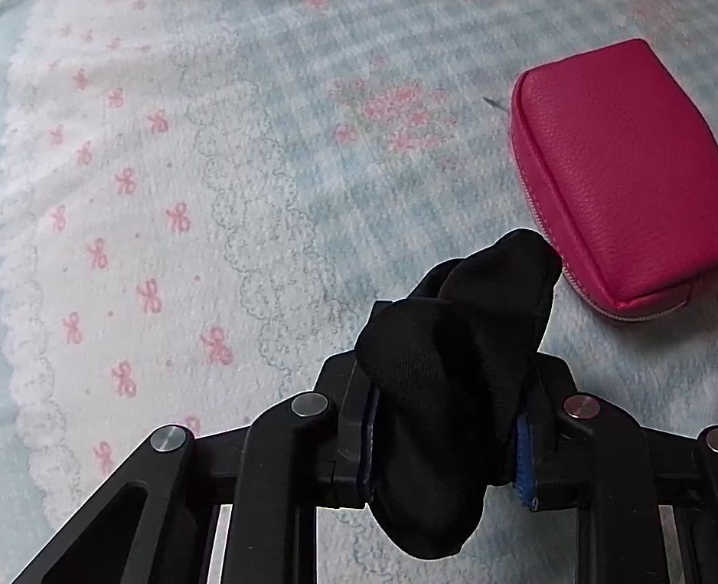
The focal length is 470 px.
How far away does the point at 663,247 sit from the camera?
125mm

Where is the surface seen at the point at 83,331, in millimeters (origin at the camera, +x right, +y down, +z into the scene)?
(-129, 24, 193)

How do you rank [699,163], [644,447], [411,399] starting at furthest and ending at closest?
[699,163] → [411,399] → [644,447]

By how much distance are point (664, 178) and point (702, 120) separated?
3.0cm

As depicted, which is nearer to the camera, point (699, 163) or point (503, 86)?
point (699, 163)

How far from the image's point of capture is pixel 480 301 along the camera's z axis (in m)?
0.097

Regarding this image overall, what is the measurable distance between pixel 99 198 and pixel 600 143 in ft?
0.748

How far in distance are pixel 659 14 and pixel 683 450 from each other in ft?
0.851

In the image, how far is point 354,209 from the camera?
0.190 metres

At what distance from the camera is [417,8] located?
221 mm

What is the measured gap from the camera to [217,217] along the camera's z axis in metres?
0.199

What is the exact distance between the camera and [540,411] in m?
0.081

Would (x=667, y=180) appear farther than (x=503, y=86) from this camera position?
No

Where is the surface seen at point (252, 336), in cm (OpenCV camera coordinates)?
(-4.1, 1.8, 18.1)

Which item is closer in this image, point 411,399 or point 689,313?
point 411,399

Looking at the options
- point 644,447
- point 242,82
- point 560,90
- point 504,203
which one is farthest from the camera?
point 242,82

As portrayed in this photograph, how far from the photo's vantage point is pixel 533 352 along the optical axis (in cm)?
9.3

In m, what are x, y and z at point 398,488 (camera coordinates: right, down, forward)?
(0.006, 0.037, 0.083)

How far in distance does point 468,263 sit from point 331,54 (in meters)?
0.165

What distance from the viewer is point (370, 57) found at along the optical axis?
0.701 feet

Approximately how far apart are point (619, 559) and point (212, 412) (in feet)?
0.509

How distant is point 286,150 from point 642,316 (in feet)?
0.529

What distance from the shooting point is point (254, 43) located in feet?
0.747
